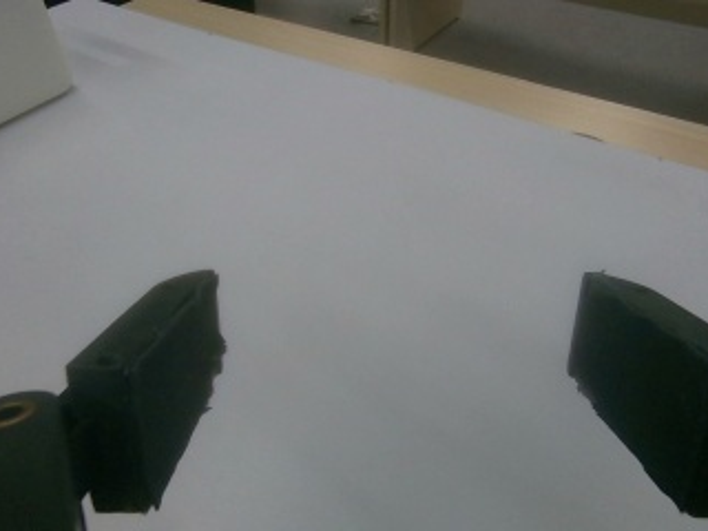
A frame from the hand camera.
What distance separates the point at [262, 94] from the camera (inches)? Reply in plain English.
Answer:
The point at [262, 94] is at a depth of 14.8 in.
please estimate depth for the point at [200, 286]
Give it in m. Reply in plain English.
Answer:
The camera sees the point at [200, 286] at a depth of 0.083 m.
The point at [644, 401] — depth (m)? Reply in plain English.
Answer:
Measured from the camera, the point at [644, 401] is 0.077 m away.
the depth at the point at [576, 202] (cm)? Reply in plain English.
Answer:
The point at [576, 202] appears at a camera distance of 28.8 cm.
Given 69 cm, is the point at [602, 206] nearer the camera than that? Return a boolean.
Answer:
True
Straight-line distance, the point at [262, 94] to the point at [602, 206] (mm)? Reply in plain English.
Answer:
The real-world distance between the point at [262, 94] and the point at [602, 206] is approximately 258 mm.
